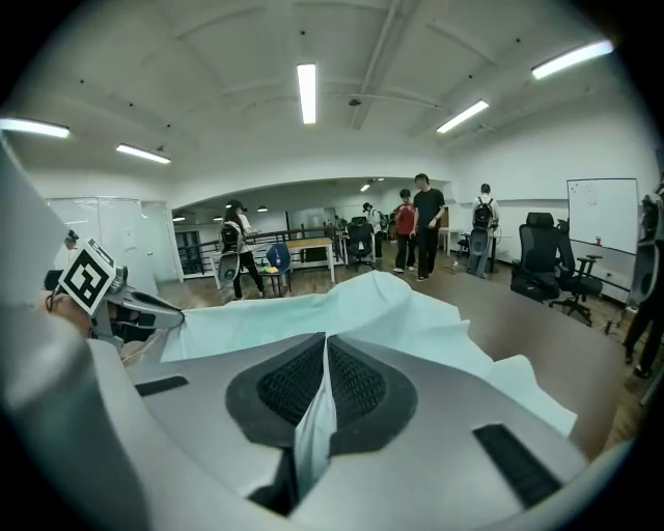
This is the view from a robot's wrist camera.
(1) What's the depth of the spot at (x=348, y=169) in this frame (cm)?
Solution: It's about 330.1 centimetres away.
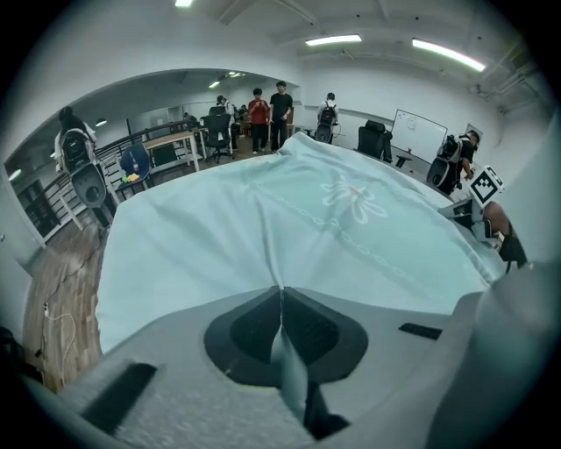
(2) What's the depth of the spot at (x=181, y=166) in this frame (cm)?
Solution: It's about 242.6 centimetres away.
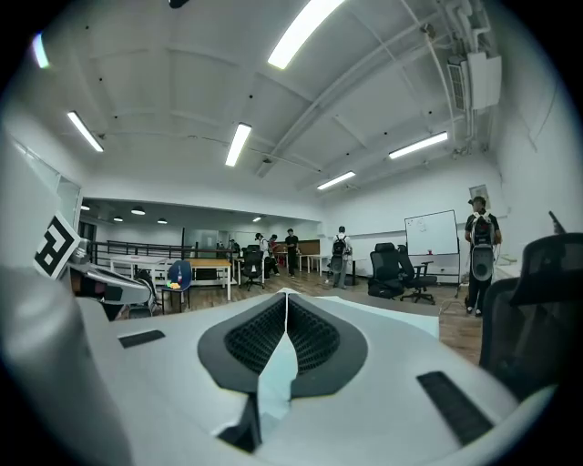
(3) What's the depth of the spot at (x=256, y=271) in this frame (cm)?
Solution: It's about 319.5 centimetres away.
